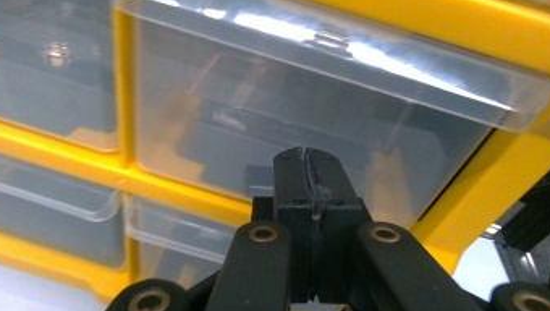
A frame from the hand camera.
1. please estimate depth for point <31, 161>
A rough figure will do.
6 inches
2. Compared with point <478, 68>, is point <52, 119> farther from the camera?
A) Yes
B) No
A
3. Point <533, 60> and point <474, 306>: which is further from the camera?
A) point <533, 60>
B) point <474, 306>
A
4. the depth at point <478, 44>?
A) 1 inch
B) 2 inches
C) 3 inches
C
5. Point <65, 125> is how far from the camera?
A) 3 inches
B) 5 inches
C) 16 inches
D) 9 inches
B
